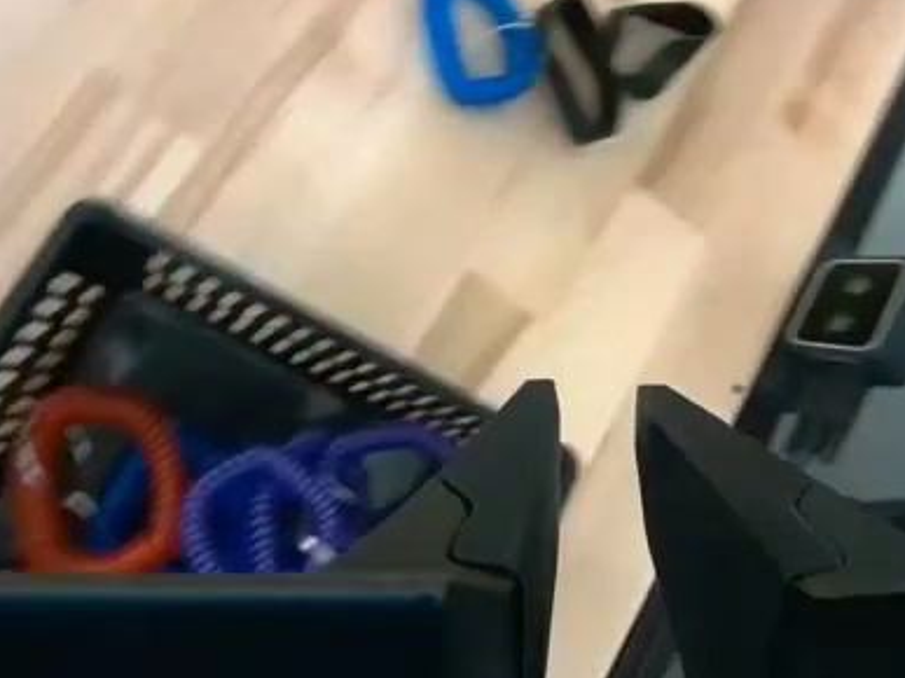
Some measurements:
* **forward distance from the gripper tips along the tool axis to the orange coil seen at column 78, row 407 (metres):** 0.09
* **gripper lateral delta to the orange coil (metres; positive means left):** 0.14
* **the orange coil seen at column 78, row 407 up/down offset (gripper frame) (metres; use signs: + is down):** 0.05
